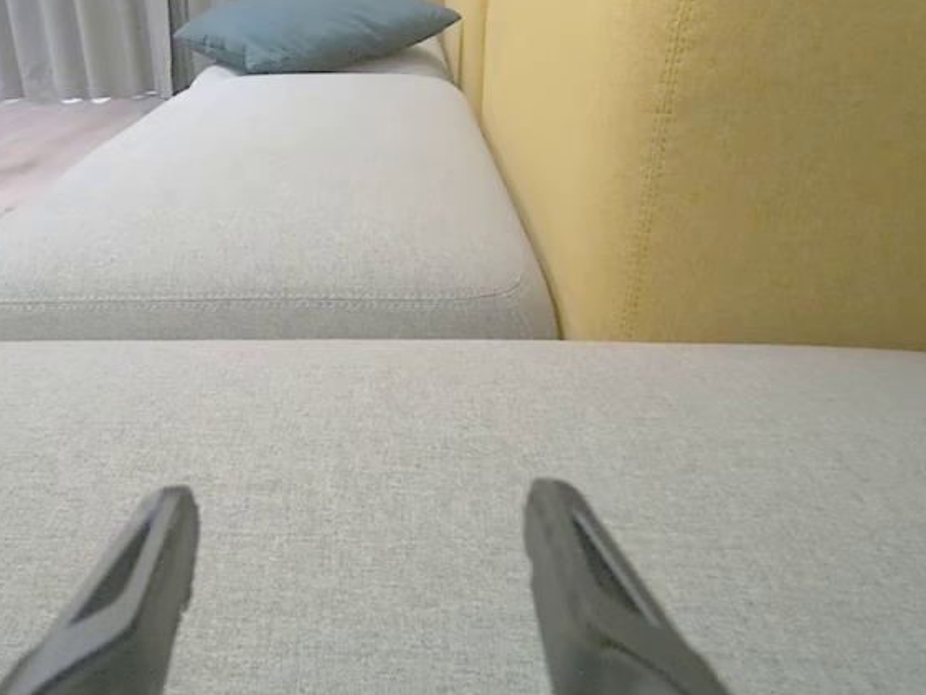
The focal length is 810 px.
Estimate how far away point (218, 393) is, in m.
0.416
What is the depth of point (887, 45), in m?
0.481
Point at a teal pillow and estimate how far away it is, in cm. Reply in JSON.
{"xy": [329, 25], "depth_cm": 164.0}
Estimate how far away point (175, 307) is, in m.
0.665
